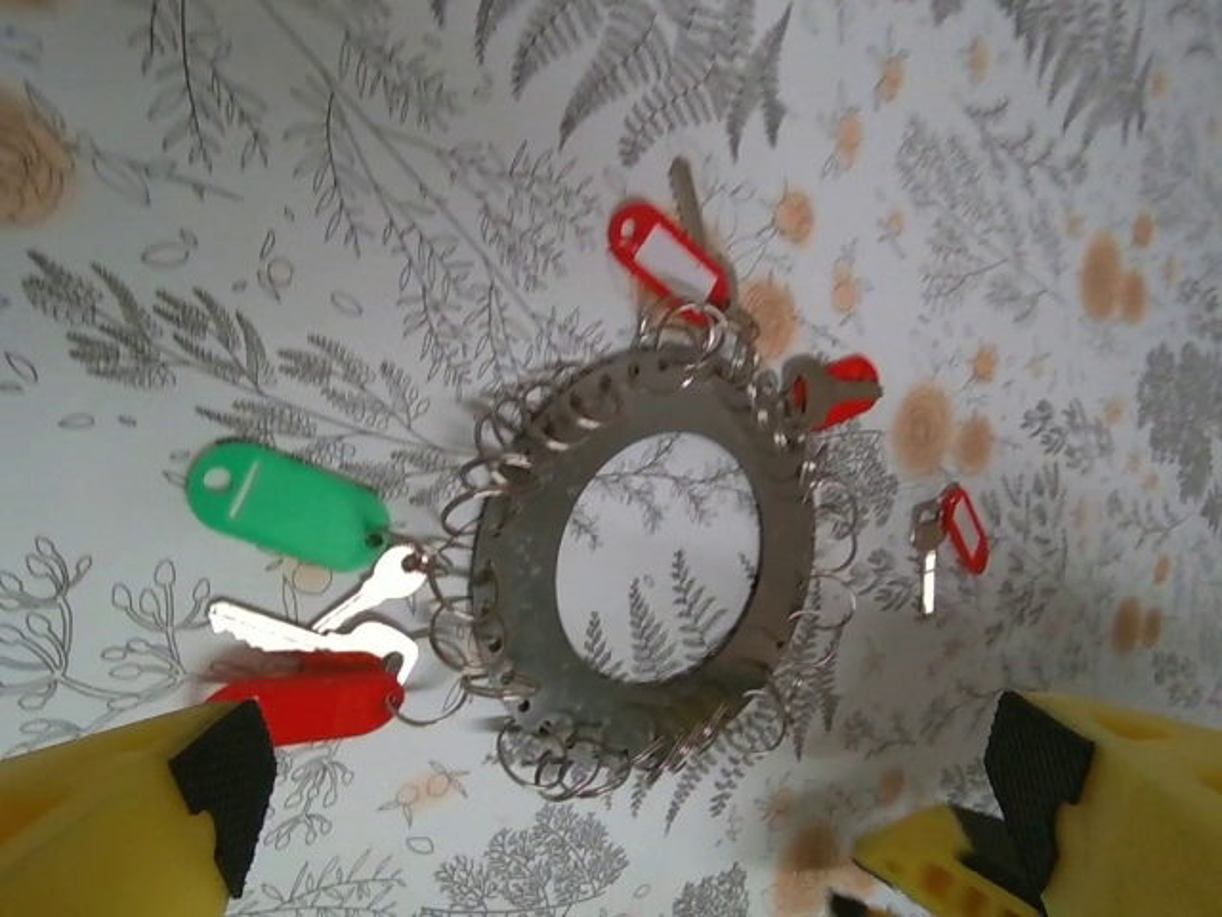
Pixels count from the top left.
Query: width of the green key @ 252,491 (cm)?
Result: 2.2 centimeters
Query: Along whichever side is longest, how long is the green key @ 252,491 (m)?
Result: 0.049 meters
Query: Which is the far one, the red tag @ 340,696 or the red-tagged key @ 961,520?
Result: The red-tagged key
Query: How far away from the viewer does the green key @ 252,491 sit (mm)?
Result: 176 millimeters
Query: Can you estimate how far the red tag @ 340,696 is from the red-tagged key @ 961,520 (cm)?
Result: 27.9 centimeters
